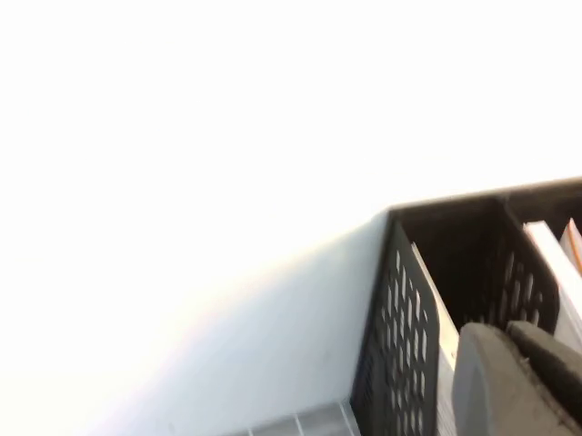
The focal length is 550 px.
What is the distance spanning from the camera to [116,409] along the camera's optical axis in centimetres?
50.3

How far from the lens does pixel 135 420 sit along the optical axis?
52.9 centimetres

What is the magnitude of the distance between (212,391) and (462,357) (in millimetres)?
463

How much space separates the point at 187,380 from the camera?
0.510 m

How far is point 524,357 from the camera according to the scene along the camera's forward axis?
0.312 ft

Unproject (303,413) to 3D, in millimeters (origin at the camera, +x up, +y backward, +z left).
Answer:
(-215, -629, -18)

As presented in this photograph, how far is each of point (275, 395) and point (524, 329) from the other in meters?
0.513

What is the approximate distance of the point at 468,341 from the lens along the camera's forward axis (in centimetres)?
10.5

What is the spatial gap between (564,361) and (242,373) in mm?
467

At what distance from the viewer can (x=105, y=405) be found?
0.493 meters

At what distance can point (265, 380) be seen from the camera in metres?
0.559

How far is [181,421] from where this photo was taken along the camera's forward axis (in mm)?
562

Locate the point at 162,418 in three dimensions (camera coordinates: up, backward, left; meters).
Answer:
(-0.190, -0.544, 0.123)

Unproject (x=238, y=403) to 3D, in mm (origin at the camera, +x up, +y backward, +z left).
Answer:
(-187, -576, 51)

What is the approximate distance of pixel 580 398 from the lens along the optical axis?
0.085 meters
